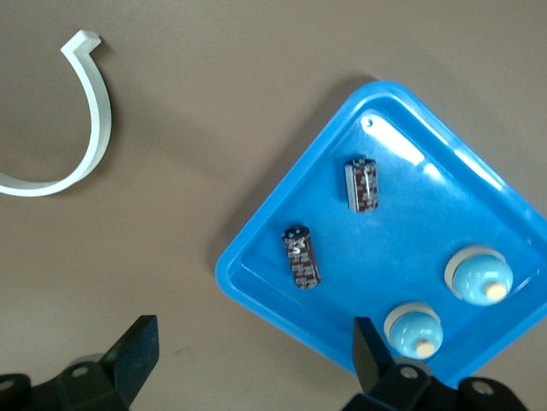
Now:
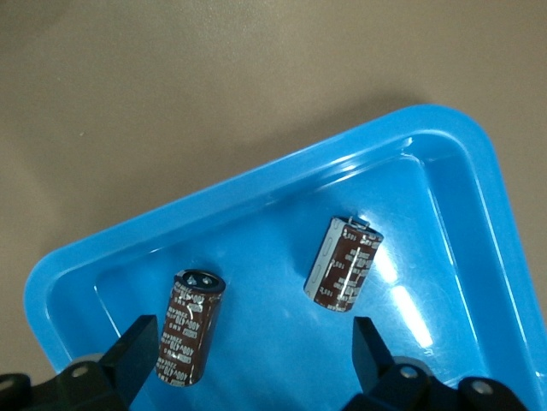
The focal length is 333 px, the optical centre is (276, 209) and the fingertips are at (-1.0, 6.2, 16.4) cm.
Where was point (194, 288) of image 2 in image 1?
[294, 237]
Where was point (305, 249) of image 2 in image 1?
[339, 188]
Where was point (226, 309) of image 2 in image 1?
[315, 239]
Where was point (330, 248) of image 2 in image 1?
[351, 182]
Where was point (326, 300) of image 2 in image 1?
[363, 208]
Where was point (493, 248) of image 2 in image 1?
[436, 138]
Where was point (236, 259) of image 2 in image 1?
[305, 212]
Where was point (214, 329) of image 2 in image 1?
[314, 252]
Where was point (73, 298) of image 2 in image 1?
[239, 275]
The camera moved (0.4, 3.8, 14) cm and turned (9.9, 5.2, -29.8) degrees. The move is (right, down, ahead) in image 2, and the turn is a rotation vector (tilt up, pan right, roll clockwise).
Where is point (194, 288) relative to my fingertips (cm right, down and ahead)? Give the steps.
Same point in image 1: (294, 237)
Lens distortion: small
Corrected for the turn = (294, 237) rotated by (-9.9, -5.2, 29.8) degrees = (233, 292)
Parallax in x = 233 - 194 = 39 px
Pixels from centre = 233 - 276 = -43 px
Depth = (focal length * move right - pixels from centre * move ahead) / parallax = (333 * 0.4 - (-43) * 14) / 39 = (133.2 - (-602)) / 39 = 735.2 / 39 = 18.9 cm
Right of the camera = (x - centre x) * depth / focal length = (194 - 276) * 18.9 / 333 = -4.7 cm
Down from the camera = (y - centre y) * depth / focal length = (288 - 209) * 18.9 / 333 = 4.5 cm
Offset = (right, down, depth) - fingertips = (-4.7, 4.5, 18.9) - (-1.0, 6.2, 16.4) = (-3.7, -1.7, 2.5) cm
Between the fingers? no
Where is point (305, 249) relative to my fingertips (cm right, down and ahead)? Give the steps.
Same point in image 1: (339, 188)
Lens distortion: small
Corrected for the turn = (339, 188) rotated by (-9.9, -5.2, 29.8) degrees = (297, 270)
Parallax in y = 270 - 249 = 21 px
Pixels from centre = 270 - 209 = 61 px
Depth = (focal length * move down - pixels from centre * move ahead) / parallax = (333 * 3.8 - 61 * 14) / 21 = (1265.4 - 854) / 21 = 411.4 / 21 = 19.6 cm
Right of the camera = (x - centre x) * depth / focal length = (305 - 276) * 19.6 / 333 = 1.7 cm
Down from the camera = (y - centre y) * depth / focal length = (249 - 209) * 19.6 / 333 = 2.4 cm
Offset = (right, down, depth) - fingertips = (1.7, 2.4, 19.6) - (-1.0, 6.2, 16.4) = (2.7, -3.8, 3.2) cm
Between the fingers? no
